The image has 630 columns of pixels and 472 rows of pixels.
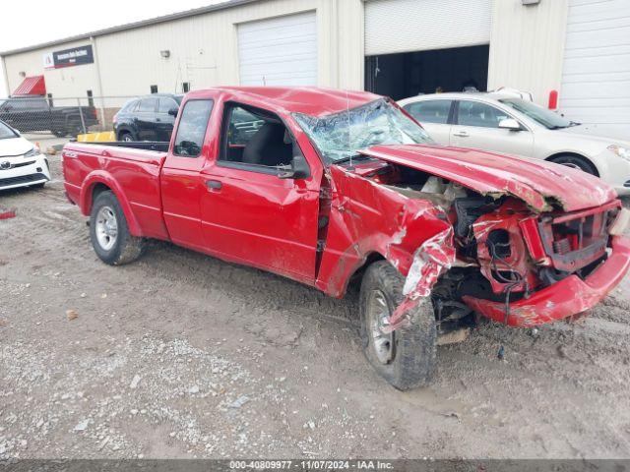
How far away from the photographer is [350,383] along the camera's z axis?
3.48 metres

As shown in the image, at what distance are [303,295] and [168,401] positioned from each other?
5.97ft

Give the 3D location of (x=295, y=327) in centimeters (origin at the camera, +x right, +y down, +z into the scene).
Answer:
(-16, 75, 427)

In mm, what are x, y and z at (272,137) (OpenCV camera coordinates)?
(-374, -865, 4562)

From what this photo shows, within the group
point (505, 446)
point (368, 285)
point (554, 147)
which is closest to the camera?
point (505, 446)

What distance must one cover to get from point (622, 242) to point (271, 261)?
254 centimetres

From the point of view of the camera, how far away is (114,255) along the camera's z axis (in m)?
5.75

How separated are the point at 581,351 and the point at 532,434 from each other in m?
1.14

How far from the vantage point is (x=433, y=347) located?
315 centimetres

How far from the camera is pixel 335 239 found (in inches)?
144

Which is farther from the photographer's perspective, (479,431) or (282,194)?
(282,194)

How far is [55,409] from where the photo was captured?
10.7 feet

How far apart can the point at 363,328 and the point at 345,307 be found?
920 mm

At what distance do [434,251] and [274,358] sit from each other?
1.57m

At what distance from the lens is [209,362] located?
12.4 ft

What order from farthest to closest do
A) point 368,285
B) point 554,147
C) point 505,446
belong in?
1. point 554,147
2. point 368,285
3. point 505,446

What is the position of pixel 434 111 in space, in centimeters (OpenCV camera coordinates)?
(210, -219, 916)

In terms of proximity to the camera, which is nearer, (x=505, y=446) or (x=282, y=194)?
(x=505, y=446)

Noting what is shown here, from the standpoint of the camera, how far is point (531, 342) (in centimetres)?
392

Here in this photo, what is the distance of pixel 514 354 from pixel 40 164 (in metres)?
9.55

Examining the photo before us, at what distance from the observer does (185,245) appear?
504cm

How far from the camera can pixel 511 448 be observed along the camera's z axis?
283 cm

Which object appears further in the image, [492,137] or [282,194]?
[492,137]
